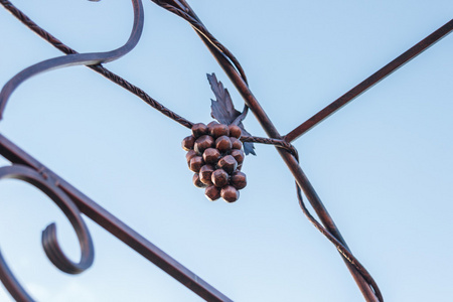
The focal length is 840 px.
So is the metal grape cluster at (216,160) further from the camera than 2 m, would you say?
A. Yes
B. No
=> B
